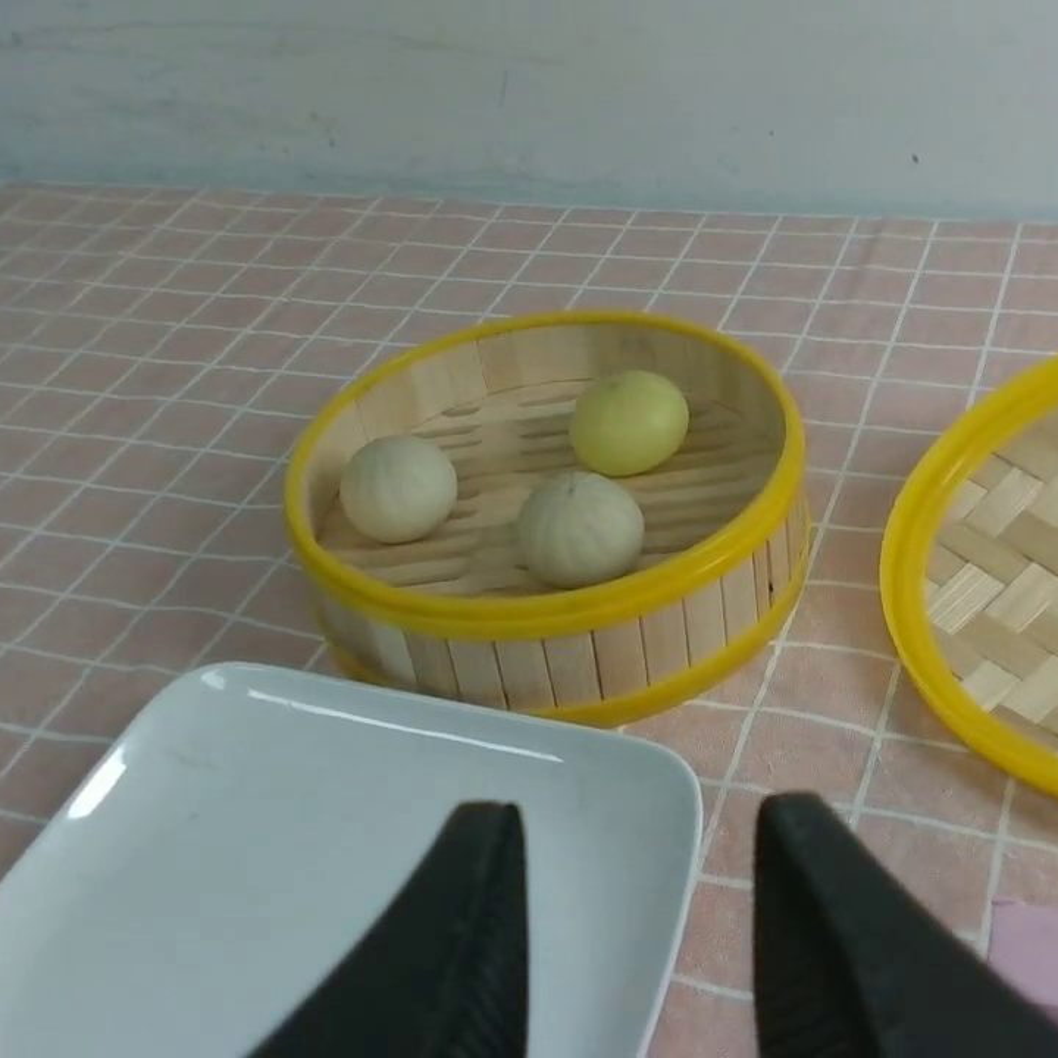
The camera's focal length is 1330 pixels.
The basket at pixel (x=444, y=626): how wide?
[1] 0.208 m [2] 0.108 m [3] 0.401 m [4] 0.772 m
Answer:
1
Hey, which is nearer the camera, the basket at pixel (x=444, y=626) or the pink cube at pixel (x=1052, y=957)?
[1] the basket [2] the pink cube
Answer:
2
